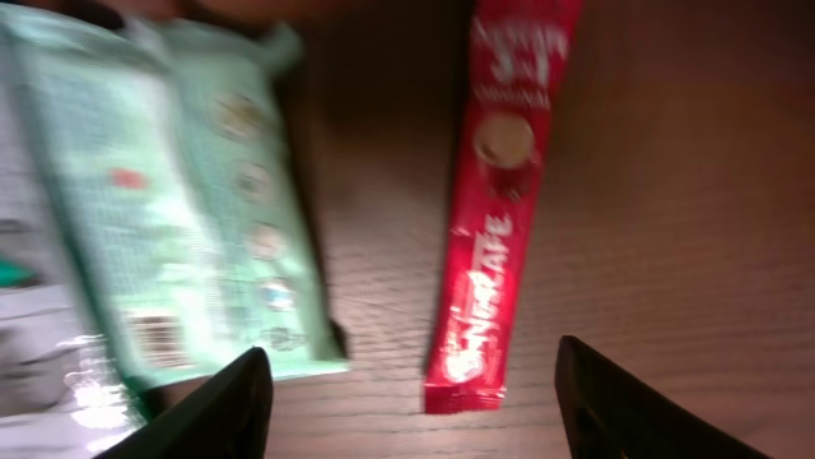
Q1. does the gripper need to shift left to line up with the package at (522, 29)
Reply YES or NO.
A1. NO

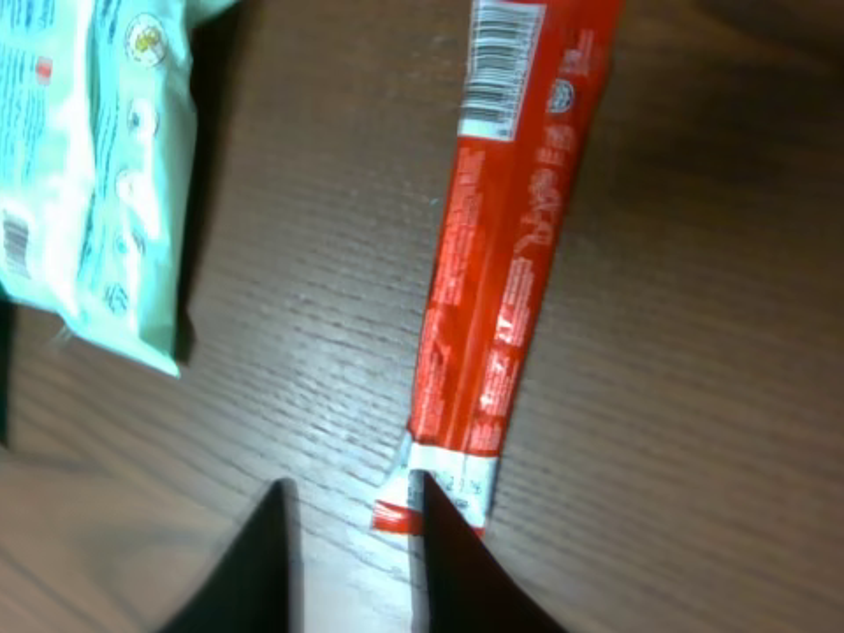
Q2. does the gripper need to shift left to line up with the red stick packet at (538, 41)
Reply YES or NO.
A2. NO

